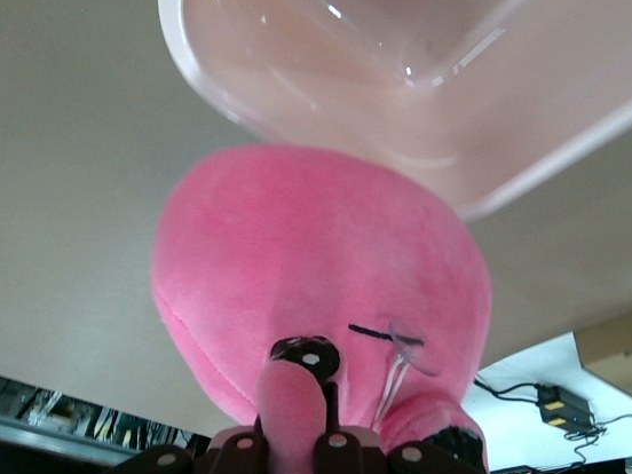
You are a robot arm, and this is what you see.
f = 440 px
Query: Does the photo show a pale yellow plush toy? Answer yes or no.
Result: No.
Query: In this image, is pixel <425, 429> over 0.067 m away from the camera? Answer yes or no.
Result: Yes.
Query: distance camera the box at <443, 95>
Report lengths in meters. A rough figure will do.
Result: 0.37 m.
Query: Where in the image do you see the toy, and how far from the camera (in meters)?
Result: <307, 266>, 0.19 m
